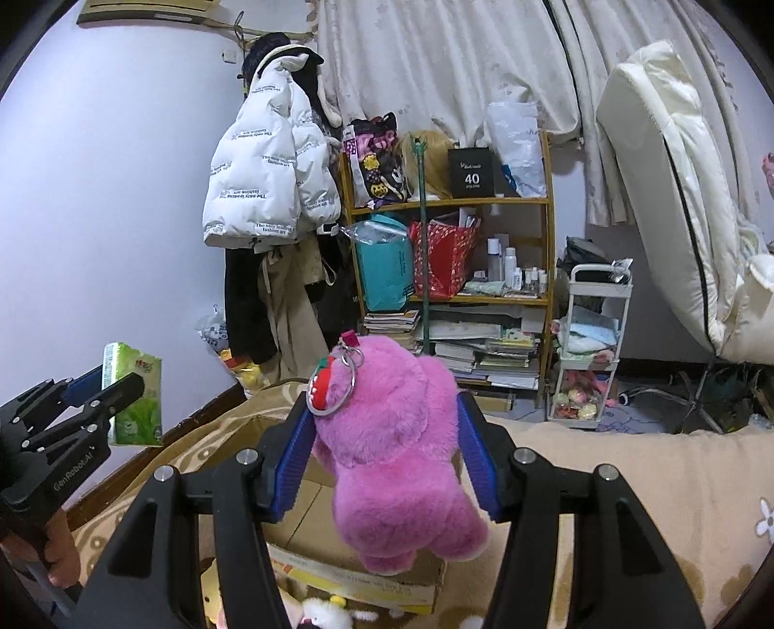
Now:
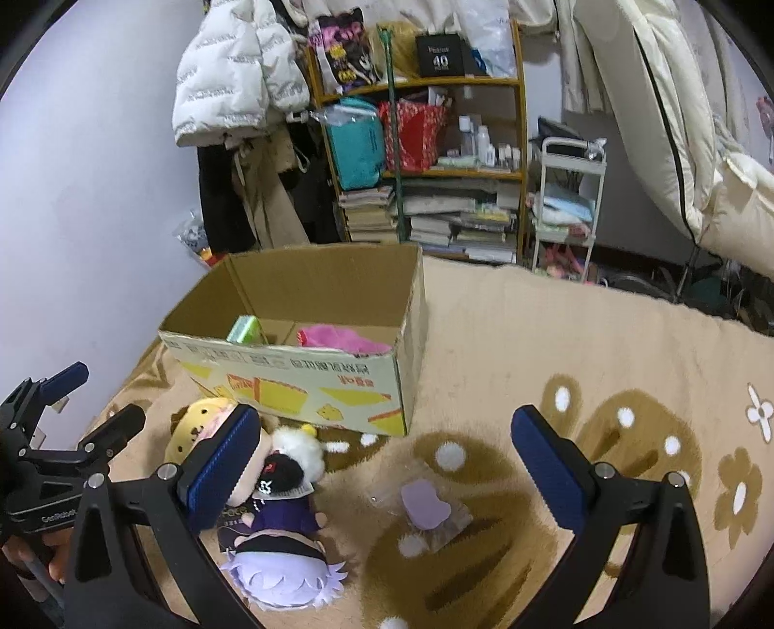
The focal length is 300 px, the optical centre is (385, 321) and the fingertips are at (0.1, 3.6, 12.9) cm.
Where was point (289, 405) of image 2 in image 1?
[320, 584]
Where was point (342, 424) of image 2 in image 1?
[372, 603]
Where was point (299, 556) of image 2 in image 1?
out of view
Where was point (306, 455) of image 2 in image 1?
[337, 628]
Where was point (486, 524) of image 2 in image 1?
out of view
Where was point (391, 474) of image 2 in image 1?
out of view
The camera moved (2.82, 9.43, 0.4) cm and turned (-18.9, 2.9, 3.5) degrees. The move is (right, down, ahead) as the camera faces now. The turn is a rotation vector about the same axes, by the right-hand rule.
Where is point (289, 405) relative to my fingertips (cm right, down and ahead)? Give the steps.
In image 1: (320, 584)
Lens distortion: too large to triangulate
Depth by eye: about 25.0 cm
Right of the camera: about -8.6 cm
Down from the camera: about 7.5 cm
From the fingertips = (right, down, depth) - fingertips = (-8.6, 7.5, 25.0) - (0.1, 3.6, 12.9) = (-8.7, 3.9, 12.1) cm
If I closed now, would that point be between the fingertips? no
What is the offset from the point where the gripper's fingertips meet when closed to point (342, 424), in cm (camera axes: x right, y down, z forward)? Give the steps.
In image 1: (372, 603)
Lens distortion: too large to triangulate
Depth by eye: about 25.2 cm
Right of the camera: about -3.8 cm
Down from the camera: about 9.1 cm
From the fingertips = (right, down, depth) - fingertips = (-3.8, 9.1, 25.2) - (0.1, 3.6, 12.9) = (-3.9, 5.5, 12.3) cm
If I closed now, would that point be between the fingertips? no
